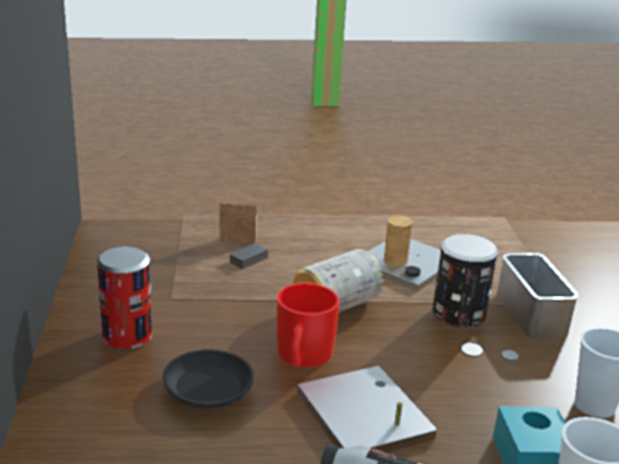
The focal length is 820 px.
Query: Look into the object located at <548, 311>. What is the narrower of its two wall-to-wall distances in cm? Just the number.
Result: 5.5
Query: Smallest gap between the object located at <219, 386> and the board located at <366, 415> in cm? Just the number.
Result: 5.3
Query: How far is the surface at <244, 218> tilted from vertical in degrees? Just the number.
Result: 0
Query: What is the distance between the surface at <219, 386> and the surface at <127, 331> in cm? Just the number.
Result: 14.5
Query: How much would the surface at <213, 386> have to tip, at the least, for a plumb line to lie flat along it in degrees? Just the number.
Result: 90
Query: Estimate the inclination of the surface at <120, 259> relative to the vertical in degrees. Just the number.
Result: 90
